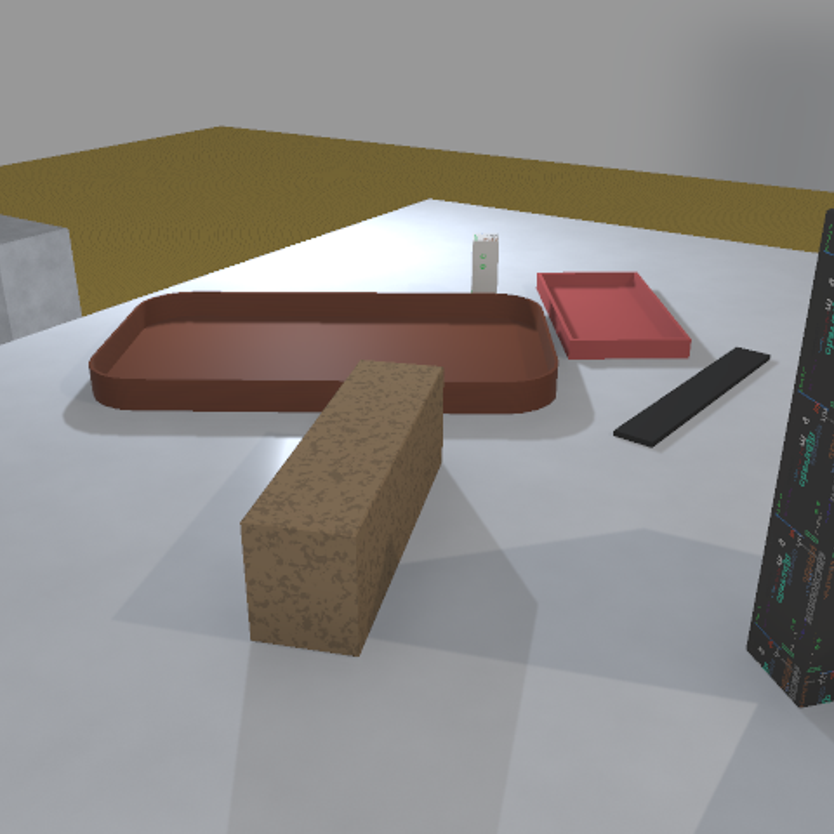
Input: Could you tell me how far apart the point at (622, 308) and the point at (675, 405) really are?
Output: 197 mm
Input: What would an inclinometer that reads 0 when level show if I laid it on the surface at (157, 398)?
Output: 90°
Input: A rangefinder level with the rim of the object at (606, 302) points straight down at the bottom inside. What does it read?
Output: 12 mm
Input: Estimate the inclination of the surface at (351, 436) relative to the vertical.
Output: 90°
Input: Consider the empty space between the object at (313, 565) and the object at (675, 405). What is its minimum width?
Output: 111 mm
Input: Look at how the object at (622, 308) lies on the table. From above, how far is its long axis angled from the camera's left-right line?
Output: 89°
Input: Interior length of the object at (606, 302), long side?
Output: 165 mm
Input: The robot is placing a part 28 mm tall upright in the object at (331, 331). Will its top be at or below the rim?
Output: no
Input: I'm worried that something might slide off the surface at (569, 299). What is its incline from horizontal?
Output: 1°
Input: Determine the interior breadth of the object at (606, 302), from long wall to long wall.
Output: 82 mm
